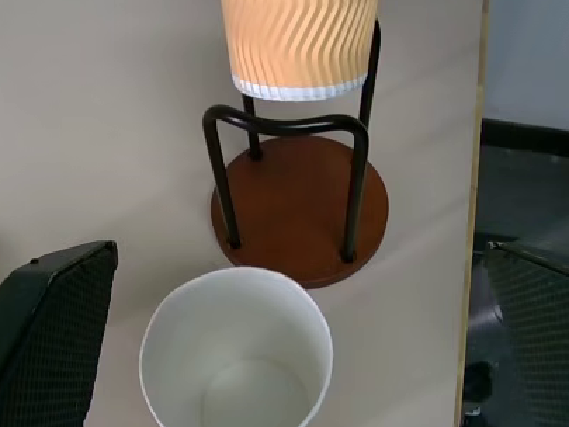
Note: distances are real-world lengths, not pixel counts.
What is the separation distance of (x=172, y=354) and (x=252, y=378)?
64 mm

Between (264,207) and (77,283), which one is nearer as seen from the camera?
(77,283)

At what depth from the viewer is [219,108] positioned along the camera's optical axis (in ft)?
0.783

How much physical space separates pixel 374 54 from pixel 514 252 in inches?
7.22

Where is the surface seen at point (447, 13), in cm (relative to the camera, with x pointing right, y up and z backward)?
(12.3, 15.2, -42.9)

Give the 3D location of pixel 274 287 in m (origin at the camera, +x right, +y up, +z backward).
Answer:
(-0.004, -0.029, -0.221)

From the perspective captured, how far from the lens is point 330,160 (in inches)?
13.85

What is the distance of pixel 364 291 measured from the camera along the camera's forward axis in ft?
1.024

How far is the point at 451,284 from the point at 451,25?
212 millimetres

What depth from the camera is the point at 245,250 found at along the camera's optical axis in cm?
31.9

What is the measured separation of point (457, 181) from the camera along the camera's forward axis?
34.8 cm

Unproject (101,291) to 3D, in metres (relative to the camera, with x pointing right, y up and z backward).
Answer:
(-0.031, -0.014, -0.093)

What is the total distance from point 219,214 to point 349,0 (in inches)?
6.43

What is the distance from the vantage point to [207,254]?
32.7 centimetres

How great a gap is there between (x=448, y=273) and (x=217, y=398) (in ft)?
0.474

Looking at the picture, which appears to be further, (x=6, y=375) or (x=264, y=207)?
(x=264, y=207)

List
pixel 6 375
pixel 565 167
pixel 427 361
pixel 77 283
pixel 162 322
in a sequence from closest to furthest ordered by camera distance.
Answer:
pixel 6 375 → pixel 77 283 → pixel 162 322 → pixel 427 361 → pixel 565 167

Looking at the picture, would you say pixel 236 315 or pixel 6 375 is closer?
pixel 6 375

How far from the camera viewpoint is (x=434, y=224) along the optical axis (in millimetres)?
333

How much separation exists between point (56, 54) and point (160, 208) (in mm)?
180

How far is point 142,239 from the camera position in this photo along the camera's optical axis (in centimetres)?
33.3

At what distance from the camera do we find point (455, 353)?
0.962 feet

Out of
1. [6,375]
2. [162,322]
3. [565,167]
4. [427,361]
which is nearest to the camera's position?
[6,375]
